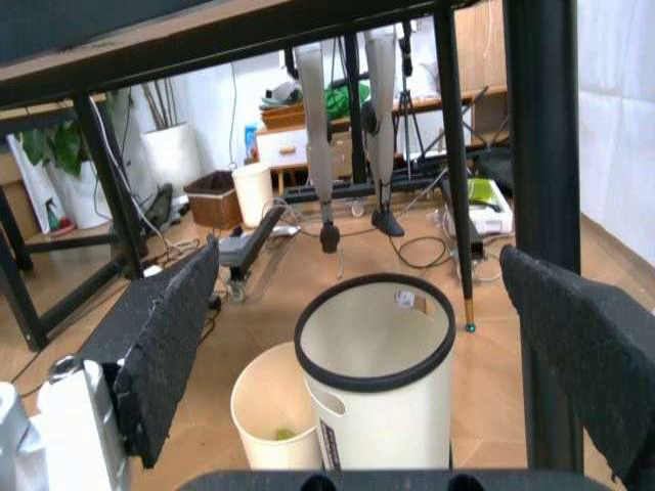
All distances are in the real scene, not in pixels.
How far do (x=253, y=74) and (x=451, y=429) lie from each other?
2368mm

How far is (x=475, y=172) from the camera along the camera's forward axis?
6.564 ft

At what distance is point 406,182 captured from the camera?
1.95m

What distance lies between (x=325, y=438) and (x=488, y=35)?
81.23 inches

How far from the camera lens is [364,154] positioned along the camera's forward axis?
192.6cm

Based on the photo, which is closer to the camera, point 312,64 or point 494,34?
point 312,64

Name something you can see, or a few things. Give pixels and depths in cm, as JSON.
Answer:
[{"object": "table leg", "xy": [541, 206], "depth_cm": 26.7}]

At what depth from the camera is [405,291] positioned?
21.26 inches

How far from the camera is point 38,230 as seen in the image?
2.88 meters

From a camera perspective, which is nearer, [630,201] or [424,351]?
[424,351]

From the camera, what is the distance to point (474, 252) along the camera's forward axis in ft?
4.14

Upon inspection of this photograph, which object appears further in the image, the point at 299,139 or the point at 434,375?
the point at 299,139

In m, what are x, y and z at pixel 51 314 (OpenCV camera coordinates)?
(-1.222, 0.232, 1.459)

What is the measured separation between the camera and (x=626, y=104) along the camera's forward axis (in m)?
1.11

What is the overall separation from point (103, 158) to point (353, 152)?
48.34 inches

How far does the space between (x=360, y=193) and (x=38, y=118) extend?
5.120 feet

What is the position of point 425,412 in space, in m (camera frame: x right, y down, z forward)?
(0.120, 0.151, 0.397)

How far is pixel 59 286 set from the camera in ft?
6.33
